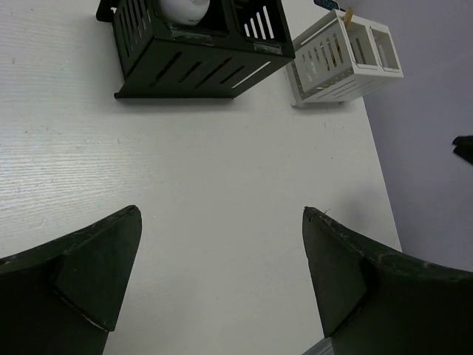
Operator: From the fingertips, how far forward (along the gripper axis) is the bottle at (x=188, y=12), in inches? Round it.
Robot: ~8 inches
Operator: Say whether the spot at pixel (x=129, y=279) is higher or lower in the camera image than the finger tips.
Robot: Lower
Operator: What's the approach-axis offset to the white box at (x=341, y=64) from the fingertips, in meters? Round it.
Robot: ~0.35 meters
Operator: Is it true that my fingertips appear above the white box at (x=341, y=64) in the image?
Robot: No
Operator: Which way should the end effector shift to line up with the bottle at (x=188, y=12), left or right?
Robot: Left
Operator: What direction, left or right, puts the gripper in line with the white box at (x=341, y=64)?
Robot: Right
